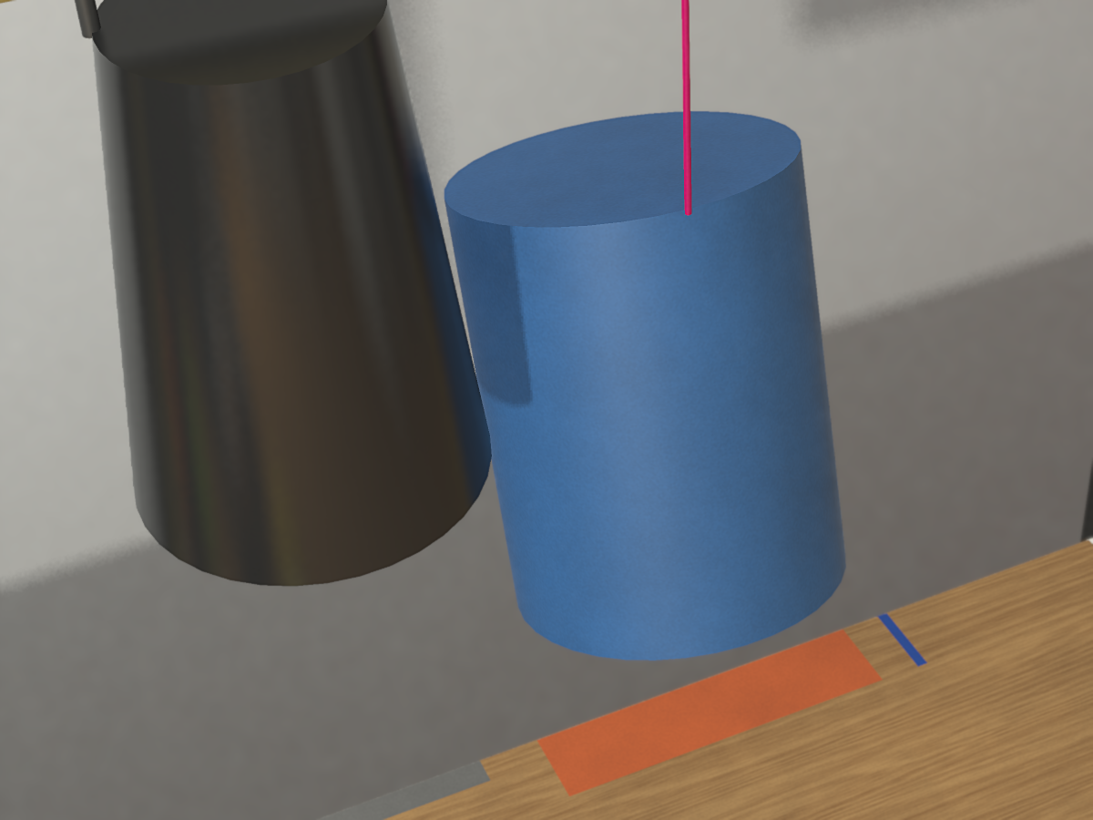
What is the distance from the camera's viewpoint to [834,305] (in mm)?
1119

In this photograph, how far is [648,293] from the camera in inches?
16.77

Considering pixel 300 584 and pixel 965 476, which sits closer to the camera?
pixel 300 584

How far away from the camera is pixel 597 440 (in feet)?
1.448

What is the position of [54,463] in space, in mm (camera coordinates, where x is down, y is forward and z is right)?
(25, 970, -232)

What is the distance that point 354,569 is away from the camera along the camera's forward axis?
39.3cm

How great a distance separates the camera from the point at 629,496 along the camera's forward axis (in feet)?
1.460

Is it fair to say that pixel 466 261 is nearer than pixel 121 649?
Yes

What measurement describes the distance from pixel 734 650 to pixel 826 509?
794 millimetres

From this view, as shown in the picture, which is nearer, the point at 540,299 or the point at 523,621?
the point at 540,299

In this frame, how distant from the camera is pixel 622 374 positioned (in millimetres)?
434

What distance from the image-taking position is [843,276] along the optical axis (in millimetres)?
1109

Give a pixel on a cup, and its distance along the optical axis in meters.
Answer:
[281,290], 0.358 meters

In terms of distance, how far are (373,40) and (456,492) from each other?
9.5 cm

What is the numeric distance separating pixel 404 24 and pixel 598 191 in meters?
0.492

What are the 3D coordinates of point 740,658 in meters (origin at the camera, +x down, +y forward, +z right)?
(0.152, 1.259, 0.119)

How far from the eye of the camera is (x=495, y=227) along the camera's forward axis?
1.417 ft

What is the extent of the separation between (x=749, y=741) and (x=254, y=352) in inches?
13.98
